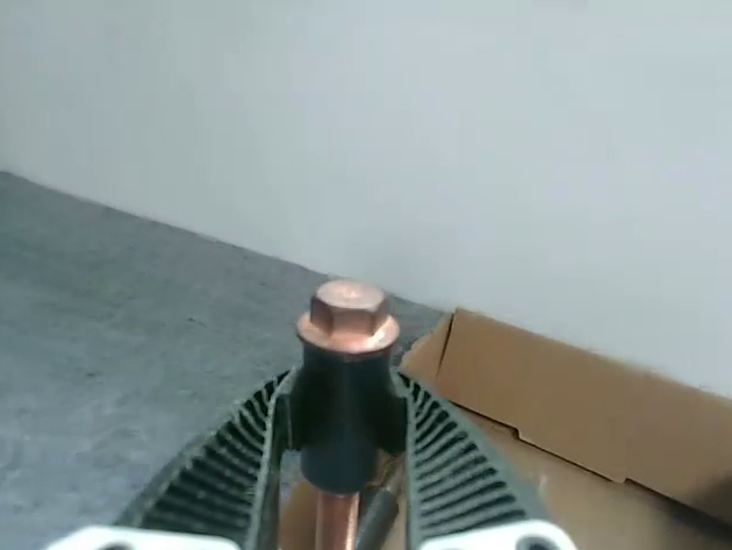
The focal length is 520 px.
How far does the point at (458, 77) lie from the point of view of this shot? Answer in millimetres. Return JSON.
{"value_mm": 289}
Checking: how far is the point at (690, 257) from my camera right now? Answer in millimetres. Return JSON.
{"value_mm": 272}
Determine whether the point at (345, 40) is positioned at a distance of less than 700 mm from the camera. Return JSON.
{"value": true}
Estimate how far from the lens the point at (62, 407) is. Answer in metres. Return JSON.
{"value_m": 0.282}
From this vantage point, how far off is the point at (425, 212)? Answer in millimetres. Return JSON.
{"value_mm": 337}
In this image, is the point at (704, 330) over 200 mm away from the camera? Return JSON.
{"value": true}
